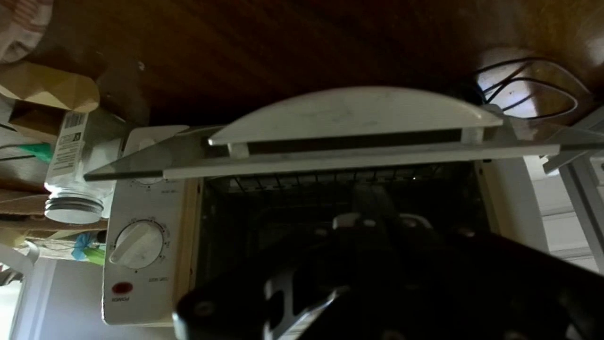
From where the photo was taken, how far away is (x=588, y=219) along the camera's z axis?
0.412 metres

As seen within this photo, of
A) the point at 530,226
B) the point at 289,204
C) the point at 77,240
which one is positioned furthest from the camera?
the point at 77,240

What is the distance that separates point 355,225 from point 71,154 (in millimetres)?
295

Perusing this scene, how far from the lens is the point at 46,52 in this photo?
276mm

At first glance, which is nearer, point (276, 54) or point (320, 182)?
point (276, 54)

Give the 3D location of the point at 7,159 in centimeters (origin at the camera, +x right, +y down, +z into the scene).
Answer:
(-35.5, -1.4, 41.4)

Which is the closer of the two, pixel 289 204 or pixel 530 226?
pixel 530 226

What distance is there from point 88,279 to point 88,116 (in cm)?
151.7

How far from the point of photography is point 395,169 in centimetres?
38.3

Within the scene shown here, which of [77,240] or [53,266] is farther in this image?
[53,266]

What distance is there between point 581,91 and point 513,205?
181mm

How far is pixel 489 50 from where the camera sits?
303mm

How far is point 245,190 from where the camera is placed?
424 mm

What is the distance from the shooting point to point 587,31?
11.35 inches

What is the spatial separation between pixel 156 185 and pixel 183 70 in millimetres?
106

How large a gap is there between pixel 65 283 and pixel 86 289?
91mm

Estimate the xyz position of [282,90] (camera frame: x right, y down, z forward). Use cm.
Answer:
(-2.1, -7.9, 33.9)

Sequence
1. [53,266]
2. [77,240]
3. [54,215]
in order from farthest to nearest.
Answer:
[53,266] > [77,240] > [54,215]

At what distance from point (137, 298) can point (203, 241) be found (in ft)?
0.230

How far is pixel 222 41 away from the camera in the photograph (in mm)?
276

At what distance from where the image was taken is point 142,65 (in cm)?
29.5

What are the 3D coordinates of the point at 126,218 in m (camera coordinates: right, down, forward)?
(-0.156, 0.041, 0.303)

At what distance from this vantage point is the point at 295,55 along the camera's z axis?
0.296 m
